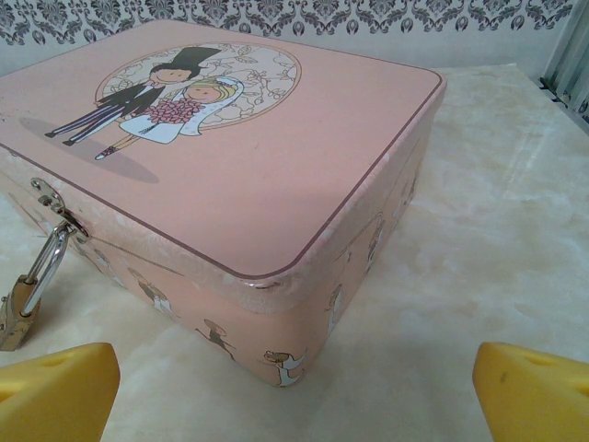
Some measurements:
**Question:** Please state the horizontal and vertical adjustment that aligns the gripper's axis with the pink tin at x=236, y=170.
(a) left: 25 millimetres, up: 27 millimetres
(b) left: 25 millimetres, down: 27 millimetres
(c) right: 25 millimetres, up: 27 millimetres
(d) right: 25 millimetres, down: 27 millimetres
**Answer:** a

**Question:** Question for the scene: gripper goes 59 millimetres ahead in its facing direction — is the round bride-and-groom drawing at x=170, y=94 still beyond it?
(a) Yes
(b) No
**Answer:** a

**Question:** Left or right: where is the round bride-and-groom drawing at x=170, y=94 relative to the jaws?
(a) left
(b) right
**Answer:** a

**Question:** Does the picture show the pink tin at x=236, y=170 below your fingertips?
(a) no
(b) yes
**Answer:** a

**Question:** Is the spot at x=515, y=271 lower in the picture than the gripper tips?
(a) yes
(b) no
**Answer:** b

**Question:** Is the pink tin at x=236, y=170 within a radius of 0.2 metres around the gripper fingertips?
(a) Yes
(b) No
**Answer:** a

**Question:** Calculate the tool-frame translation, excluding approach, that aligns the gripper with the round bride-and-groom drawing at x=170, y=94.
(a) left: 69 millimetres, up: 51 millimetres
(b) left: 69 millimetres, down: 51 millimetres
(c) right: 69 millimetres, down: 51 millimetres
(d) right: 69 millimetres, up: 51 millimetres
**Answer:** a

